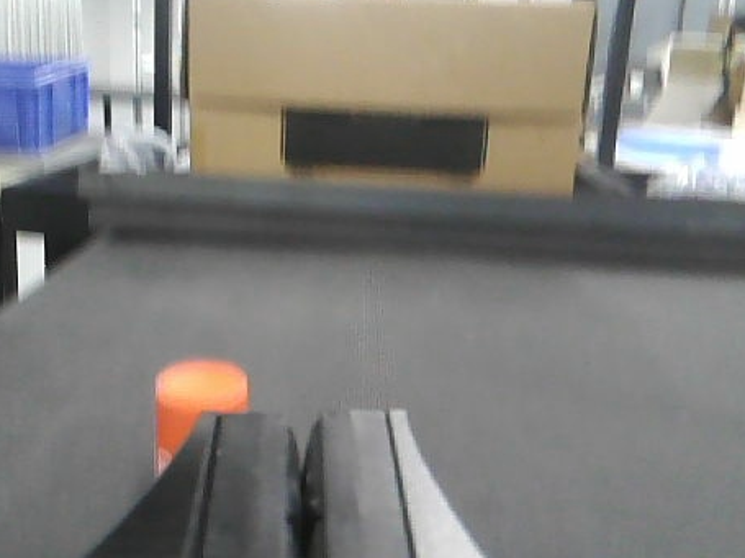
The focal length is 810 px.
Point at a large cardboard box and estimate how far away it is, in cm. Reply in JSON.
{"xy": [500, 69], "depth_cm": 91.3}
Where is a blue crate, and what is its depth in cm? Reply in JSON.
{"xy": [23, 105], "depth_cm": 152.0}
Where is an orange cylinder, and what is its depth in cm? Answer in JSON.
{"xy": [198, 385], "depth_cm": 39.1}
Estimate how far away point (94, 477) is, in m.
0.453
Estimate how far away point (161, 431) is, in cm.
37.7
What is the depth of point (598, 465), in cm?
48.6
